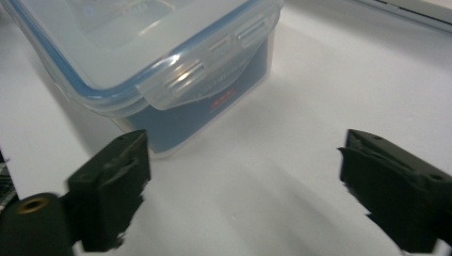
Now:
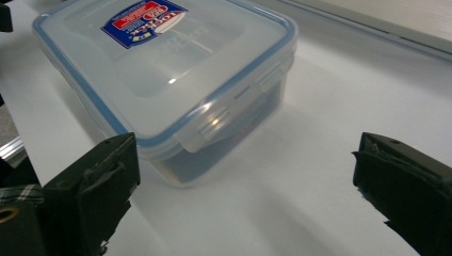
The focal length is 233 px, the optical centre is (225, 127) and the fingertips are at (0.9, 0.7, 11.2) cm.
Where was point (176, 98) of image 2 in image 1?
[142, 49]
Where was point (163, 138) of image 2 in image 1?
[123, 89]
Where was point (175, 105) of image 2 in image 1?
[140, 55]
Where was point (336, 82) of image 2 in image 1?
[328, 53]
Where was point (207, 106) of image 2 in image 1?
[176, 56]
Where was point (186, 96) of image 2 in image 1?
[154, 47]
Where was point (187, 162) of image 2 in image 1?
[157, 125]
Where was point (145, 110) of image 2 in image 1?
[106, 60]
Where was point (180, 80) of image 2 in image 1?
[149, 31]
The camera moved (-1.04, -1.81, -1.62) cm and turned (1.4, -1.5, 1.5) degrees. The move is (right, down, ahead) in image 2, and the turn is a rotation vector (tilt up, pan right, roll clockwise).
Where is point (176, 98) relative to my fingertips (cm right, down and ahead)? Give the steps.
Match in image 1: (142, 49)
Lens distortion: small
Without the rotation = (142, 49) rotated by (-1.4, 1.5, -1.5) degrees = (148, 58)
Disparity in y = 58 - 98 = -40 px
Pixels from centre = 58 - 127 = -69 px
Depth = (focal length × move down - pixels from centre × move ahead) / disparity = (233 × (-1.81) - (-69) × (-1.62)) / (-40) = (-421.73 - 111.78) / (-40) = -533.51 / (-40) = 13.3 cm
Right of the camera = (x - centre x) × depth / focal length = (176 - 225) × 13.3 / 233 = -2.8 cm
Down from the camera = (y - centre y) × depth / focal length = (98 - 127) × 13.3 / 233 = -1.7 cm
Offset = (right, down, depth) - fingertips = (-2.8, -1.7, 13.3) - (0.9, 0.7, 11.2) = (-3.7, -2.4, 2.1) cm
Would closing now pinch that exact spot? no
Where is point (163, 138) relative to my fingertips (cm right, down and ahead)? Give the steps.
Match in image 1: (123, 89)
Lens distortion: small
Without the rotation = (123, 89) rotated by (-1.4, 1.5, -1.5) degrees = (130, 98)
Disparity in y = 98 - 138 = -40 px
Pixels from centre = 98 - 127 = -29 px
Depth = (focal length × move down - pixels from centre × move ahead) / disparity = (233 × (-1.81) - (-29) × (-1.62)) / (-40) = (-421.73 - 46.98) / (-40) = -468.71 / (-40) = 11.7 cm
Right of the camera = (x - centre x) × depth / focal length = (163 - 225) × 11.7 / 233 = -3.1 cm
Down from the camera = (y - centre y) × depth / focal length = (138 - 127) × 11.7 / 233 = 0.6 cm
Offset = (right, down, depth) - fingertips = (-3.1, 0.6, 11.7) - (0.9, 0.7, 11.2) = (-4.0, -0.1, 0.5) cm
Would closing now pinch that exact spot? maybe
